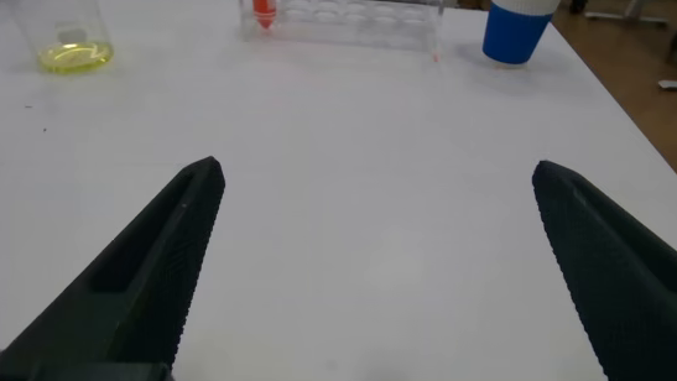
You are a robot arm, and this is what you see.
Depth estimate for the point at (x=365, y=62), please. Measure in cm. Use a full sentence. In this image, the depth of the point at (x=365, y=62) is roughly 47.1 cm.
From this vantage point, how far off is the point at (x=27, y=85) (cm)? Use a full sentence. Along the camera's viewing axis, the point at (x=27, y=85) is 40.0 cm out.
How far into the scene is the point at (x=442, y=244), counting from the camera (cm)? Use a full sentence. Measured from the camera, the point at (x=442, y=244) is 28.7 cm away.
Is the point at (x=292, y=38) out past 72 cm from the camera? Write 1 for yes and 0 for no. 0
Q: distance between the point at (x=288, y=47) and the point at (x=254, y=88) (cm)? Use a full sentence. In the real scene, the point at (x=288, y=47) and the point at (x=254, y=88) are separated by 10.1 cm, point to point.
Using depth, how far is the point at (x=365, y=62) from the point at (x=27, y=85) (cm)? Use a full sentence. Taking depth into account, the point at (x=365, y=62) and the point at (x=27, y=85) are 35.0 cm apart.
